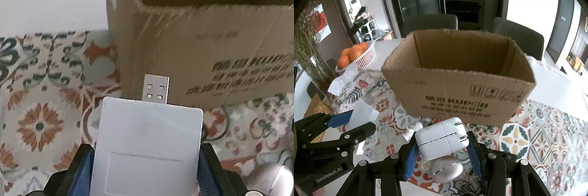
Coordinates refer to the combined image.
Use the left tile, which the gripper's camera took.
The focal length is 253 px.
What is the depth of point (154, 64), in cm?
17.7
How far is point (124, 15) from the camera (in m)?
0.17
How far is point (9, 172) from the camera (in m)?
0.22
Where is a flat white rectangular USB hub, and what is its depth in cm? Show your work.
Position in the image: (145, 177)
Edges: (94, 158), (196, 173)
Size in pixels = √((196 - 94)² + (173 - 158)²) = 103 px
True size ≈ 4.7 cm
Depth = focal length · true size / size in pixels = 253 · 4.7 / 103 = 11.5 cm
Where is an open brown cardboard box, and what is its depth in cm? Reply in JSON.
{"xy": [213, 37], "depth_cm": 16.4}
